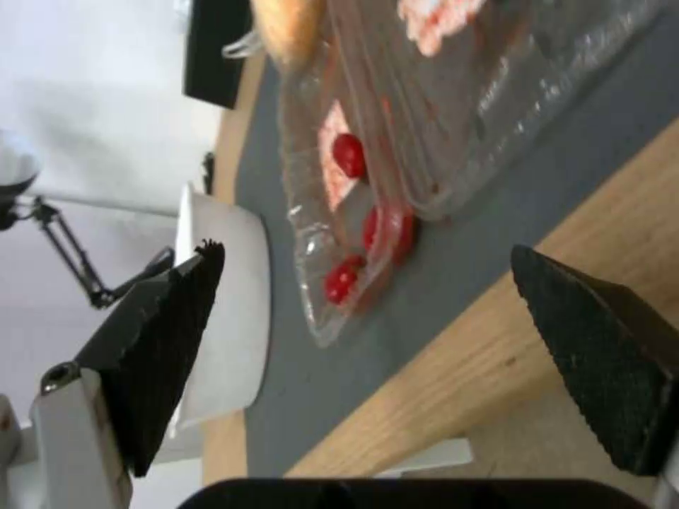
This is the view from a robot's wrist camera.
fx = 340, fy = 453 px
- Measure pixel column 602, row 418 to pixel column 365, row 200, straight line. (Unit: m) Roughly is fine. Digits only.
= 0.15
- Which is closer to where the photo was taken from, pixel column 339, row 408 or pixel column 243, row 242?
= pixel column 339, row 408
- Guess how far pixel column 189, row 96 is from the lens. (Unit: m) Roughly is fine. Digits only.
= 0.65
